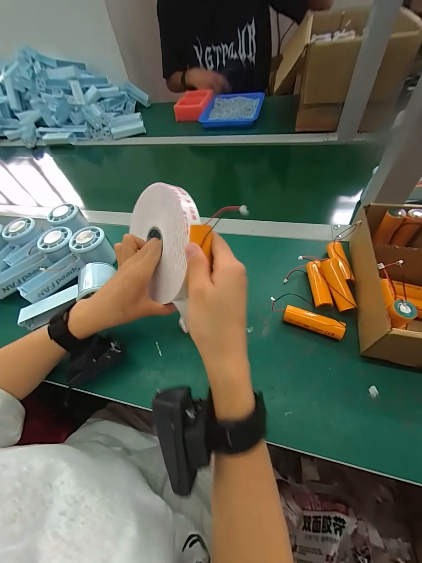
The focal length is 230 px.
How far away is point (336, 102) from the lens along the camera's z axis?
53.7cm

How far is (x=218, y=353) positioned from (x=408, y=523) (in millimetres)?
734

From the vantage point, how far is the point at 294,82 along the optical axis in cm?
80.3

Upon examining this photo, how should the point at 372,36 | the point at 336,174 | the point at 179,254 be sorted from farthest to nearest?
the point at 336,174
the point at 372,36
the point at 179,254

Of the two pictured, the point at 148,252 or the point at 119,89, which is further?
the point at 119,89

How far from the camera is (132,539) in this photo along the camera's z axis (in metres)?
0.165

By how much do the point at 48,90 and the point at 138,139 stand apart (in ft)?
1.226

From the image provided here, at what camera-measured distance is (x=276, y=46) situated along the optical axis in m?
0.991

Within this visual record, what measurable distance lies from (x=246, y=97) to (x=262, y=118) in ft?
0.624

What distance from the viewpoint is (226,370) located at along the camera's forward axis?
7.11 inches

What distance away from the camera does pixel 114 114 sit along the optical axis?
78.6cm

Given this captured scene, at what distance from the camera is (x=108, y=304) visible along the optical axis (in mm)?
261

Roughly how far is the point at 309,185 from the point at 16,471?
87.2 centimetres

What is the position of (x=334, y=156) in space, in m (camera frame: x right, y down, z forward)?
(0.327, -0.331, 0.616)

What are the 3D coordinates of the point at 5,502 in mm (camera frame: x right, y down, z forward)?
(-142, 153, 163)

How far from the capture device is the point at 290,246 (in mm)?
389

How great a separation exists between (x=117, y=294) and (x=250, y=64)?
41.38 inches

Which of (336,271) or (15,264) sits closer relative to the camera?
(336,271)

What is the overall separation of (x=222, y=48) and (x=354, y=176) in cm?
64.3

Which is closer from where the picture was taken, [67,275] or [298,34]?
[67,275]

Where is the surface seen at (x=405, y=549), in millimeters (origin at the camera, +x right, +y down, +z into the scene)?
(434, 598, 527)

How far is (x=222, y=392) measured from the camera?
181mm

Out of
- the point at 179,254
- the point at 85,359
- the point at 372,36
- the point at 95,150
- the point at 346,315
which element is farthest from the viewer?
the point at 95,150
